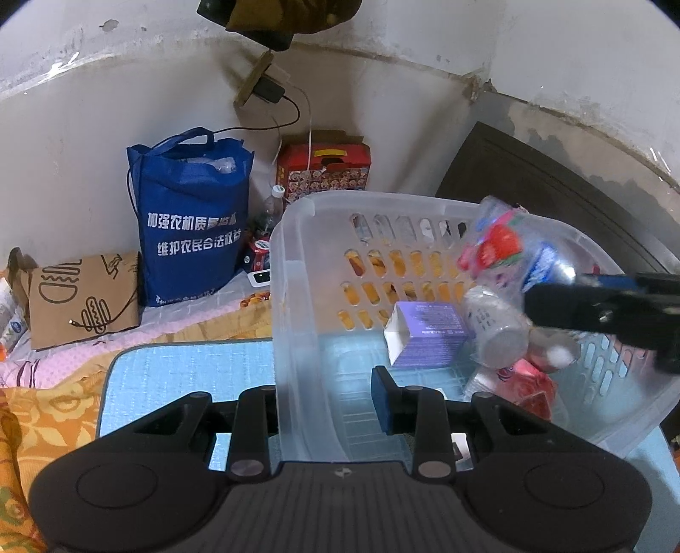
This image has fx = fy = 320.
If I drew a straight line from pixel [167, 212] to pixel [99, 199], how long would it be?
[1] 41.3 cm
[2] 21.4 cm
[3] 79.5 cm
[2] 21.4 cm
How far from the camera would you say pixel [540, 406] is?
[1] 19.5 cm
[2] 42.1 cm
[1] 19.5 cm
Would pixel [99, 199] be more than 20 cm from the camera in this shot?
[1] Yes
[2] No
[1] Yes
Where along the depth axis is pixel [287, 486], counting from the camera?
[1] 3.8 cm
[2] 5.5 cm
[2] 5.5 cm
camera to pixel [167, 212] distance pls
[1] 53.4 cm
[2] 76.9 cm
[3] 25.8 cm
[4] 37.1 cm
[1] 53.4 cm
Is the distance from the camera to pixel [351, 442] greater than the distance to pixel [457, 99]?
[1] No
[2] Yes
[1] No
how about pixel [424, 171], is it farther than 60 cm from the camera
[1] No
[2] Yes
[2] Yes
